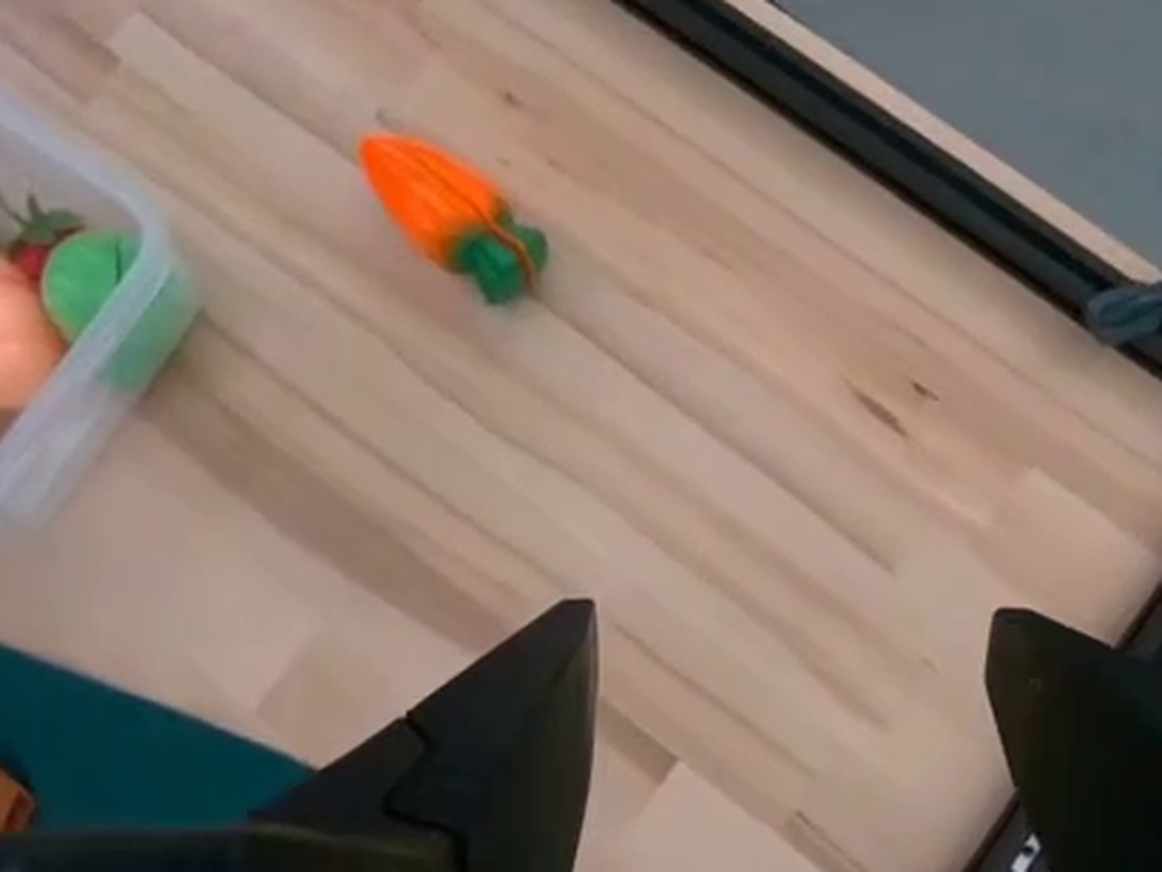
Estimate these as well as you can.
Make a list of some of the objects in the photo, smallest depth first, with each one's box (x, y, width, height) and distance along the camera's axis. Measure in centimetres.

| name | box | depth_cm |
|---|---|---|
| green toy fruit | [40, 233, 99, 108] | 35.5 |
| orange toy carrot | [361, 133, 187, 171] | 37.1 |

